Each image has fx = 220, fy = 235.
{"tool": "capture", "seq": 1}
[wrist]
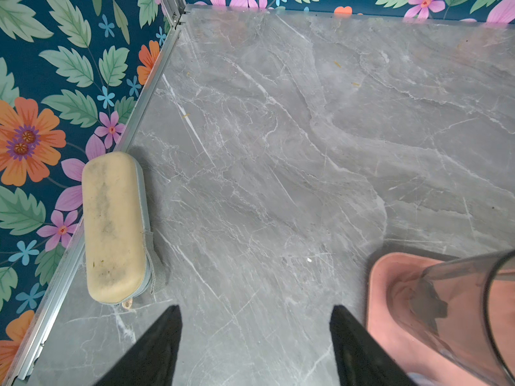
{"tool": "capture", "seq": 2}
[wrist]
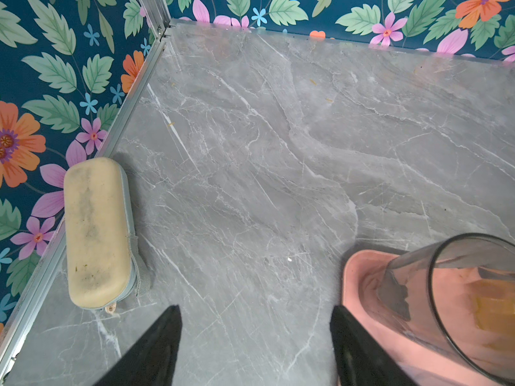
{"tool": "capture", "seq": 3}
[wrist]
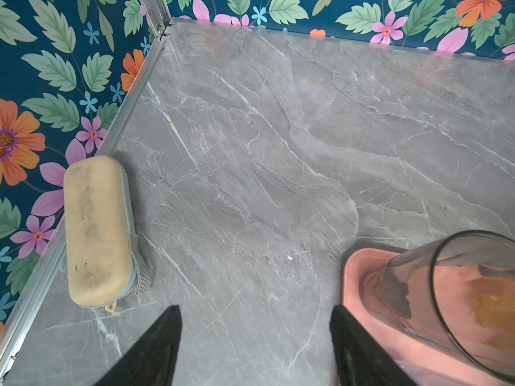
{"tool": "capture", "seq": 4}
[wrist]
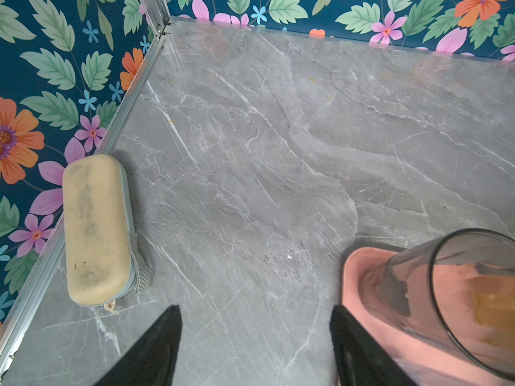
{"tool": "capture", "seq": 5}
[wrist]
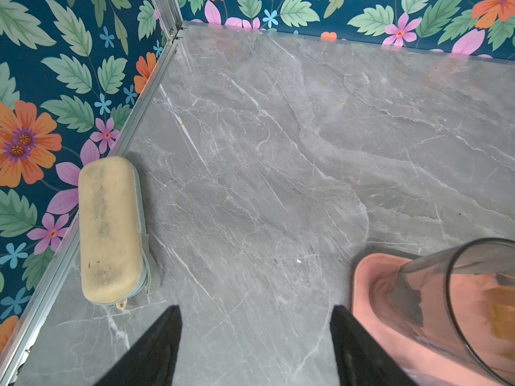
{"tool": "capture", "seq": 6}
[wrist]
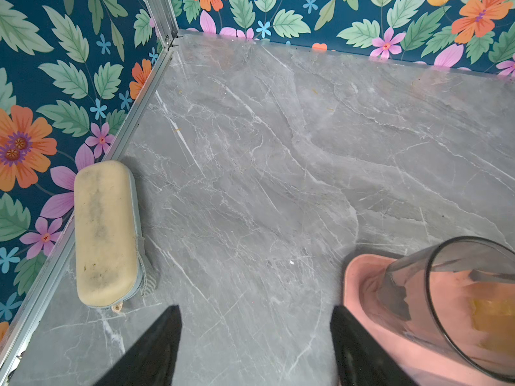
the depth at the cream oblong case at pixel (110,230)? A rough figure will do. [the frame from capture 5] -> around 26 cm
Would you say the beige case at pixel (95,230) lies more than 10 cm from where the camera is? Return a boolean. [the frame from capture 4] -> true
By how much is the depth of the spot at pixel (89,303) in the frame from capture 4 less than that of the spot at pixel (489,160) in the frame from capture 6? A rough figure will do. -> 11 cm
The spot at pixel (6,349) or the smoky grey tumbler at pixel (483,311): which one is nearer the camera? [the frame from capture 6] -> the smoky grey tumbler at pixel (483,311)
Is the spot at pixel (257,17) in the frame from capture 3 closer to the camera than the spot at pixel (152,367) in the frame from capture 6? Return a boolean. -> false
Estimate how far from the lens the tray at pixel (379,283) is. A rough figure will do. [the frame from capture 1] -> around 24 cm
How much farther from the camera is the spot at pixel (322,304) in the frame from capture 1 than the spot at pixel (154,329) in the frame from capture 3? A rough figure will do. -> 17 cm
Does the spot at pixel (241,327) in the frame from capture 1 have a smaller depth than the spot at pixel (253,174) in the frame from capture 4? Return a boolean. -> true
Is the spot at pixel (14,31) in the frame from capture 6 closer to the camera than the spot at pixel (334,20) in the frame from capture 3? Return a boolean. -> true
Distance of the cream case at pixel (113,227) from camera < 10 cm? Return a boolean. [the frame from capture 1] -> false
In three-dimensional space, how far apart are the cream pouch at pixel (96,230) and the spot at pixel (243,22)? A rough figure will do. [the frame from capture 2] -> around 47 cm
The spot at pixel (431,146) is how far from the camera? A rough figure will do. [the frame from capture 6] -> around 36 cm
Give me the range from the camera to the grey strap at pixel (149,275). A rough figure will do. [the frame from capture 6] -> around 27 cm
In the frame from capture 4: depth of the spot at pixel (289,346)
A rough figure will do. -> around 25 cm
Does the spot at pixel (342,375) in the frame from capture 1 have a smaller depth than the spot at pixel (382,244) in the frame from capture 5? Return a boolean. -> true
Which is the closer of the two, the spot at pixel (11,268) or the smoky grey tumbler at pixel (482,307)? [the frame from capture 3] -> the smoky grey tumbler at pixel (482,307)
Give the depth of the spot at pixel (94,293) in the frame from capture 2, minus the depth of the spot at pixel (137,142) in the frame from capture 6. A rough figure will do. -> -13 cm
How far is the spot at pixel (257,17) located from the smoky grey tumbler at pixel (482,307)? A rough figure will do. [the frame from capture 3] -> around 55 cm
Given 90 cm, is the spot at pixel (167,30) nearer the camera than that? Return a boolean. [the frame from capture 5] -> true
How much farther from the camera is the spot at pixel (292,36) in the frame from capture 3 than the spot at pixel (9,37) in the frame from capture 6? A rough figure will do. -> 18 cm
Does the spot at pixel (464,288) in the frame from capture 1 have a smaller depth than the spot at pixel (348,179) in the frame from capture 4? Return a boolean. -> true
